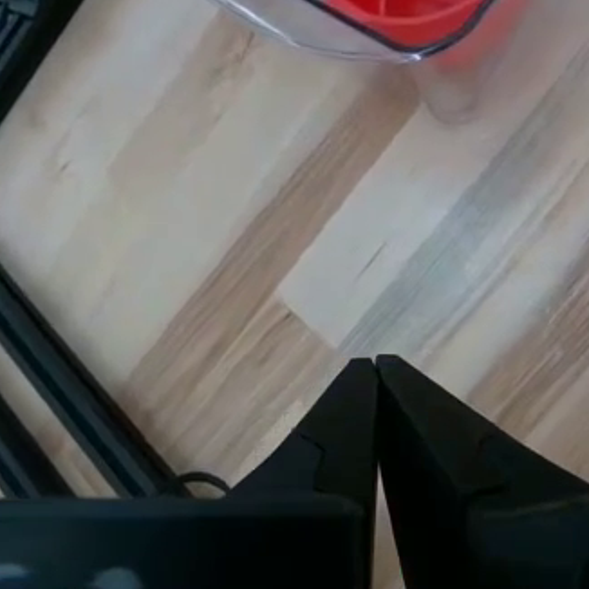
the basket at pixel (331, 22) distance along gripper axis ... 108 mm.
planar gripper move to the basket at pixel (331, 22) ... Left: 6 mm; up: 69 mm.
